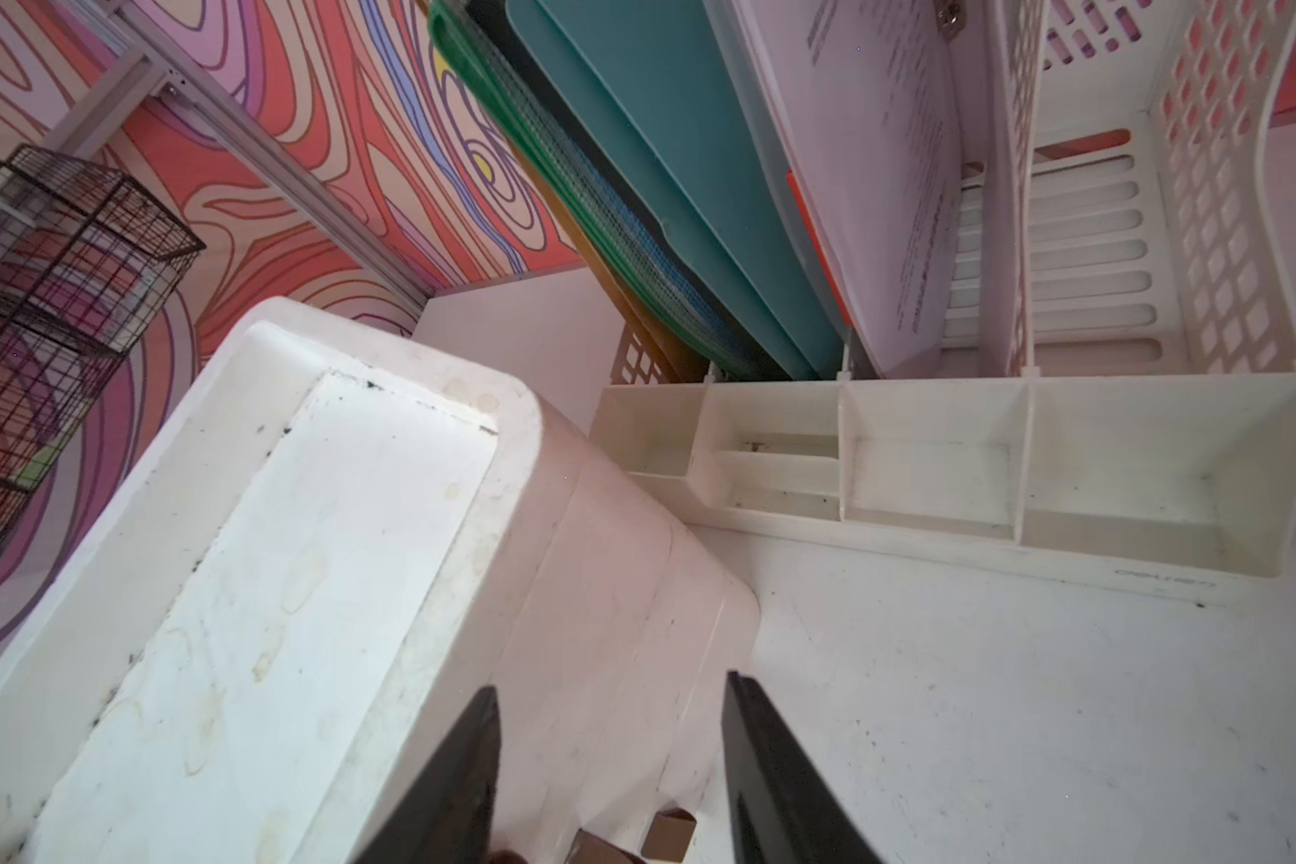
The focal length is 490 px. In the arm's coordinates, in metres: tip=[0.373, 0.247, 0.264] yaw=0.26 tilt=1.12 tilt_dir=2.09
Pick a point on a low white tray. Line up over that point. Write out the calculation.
Low white tray: pixel (1022, 451)
Where the gripper would land: (822, 759)
Offset right in the image ≈ 0.129 m
Offset up in the image ≈ 0.114 m
Image right, in the arm's axes = (cos(yaw), sin(yaw)) = (cos(0.26), sin(0.26)) = (0.966, 0.257)
Image up, in the arm's axes = (-sin(yaw), cos(yaw)) = (-0.257, 0.966)
Move = offset right × image right + offset up × image up = 0.129 × (0.966, 0.257) + 0.114 × (-0.257, 0.966) = (0.095, 0.143) m
Target = tip + move = (0.373, 0.247) + (0.095, 0.143) = (0.468, 0.390) m
Length of the move = √(0.095² + 0.143²) = 0.172 m
Lined up before the move (within 0.02 m)? 0.172 ≥ 0.02, so no
